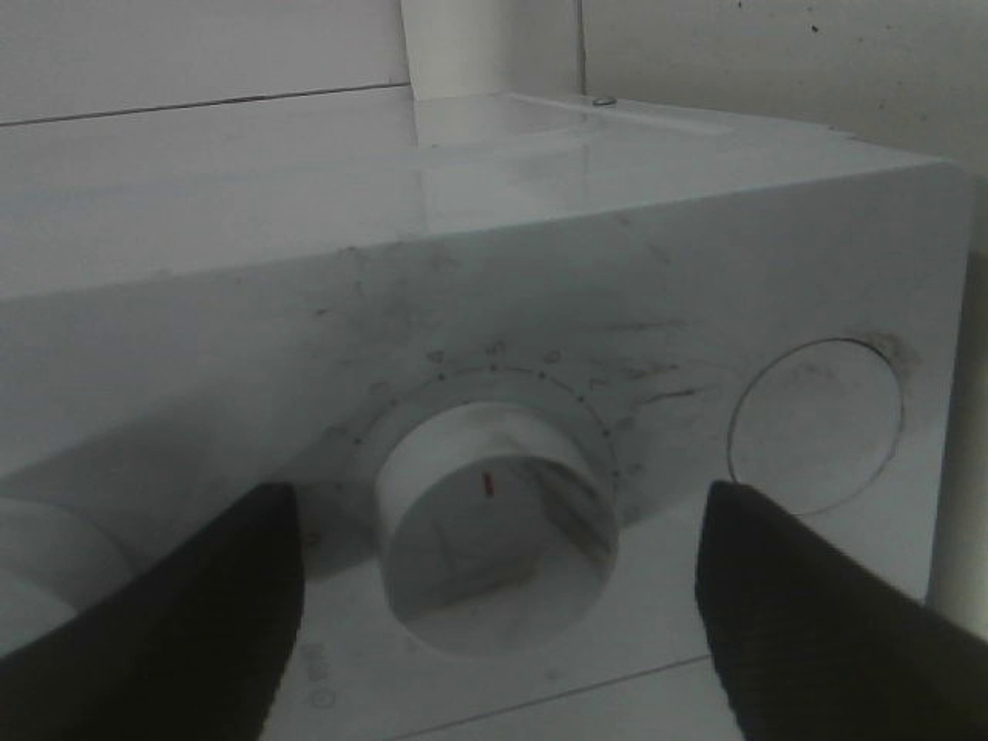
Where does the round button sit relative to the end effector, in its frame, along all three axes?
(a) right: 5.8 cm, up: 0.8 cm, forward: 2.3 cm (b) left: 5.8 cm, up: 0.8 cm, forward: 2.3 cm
(a)
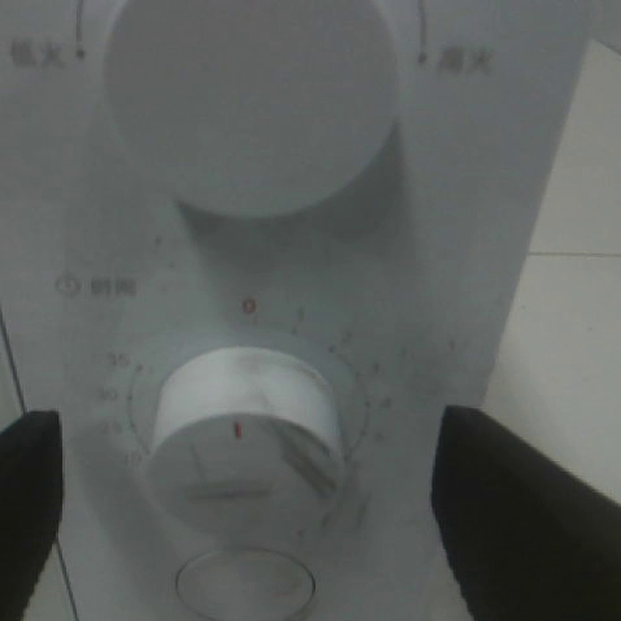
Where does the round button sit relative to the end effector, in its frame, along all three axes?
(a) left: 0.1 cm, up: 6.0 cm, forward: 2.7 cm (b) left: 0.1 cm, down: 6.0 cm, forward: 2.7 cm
(b)
